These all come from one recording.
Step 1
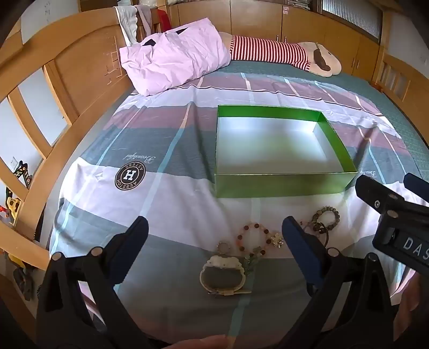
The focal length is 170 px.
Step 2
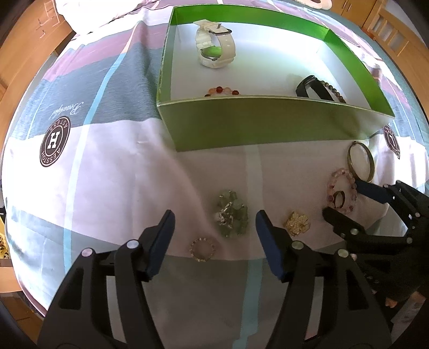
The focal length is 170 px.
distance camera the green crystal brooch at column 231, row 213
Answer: ~0.139 m
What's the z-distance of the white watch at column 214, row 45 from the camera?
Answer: ~0.182 m
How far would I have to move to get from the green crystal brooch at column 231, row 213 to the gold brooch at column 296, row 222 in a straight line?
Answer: ~0.060 m
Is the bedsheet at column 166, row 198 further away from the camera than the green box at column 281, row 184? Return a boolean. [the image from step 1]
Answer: true
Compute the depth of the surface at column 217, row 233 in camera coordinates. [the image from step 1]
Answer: ~0.256 m
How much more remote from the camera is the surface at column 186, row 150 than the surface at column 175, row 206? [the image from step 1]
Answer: ~0.085 m
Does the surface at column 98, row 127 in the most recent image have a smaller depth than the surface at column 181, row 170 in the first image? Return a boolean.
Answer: true
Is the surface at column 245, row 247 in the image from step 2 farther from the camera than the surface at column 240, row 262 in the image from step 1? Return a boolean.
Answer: false
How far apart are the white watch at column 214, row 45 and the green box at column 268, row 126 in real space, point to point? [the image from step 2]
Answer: ~0.157 m
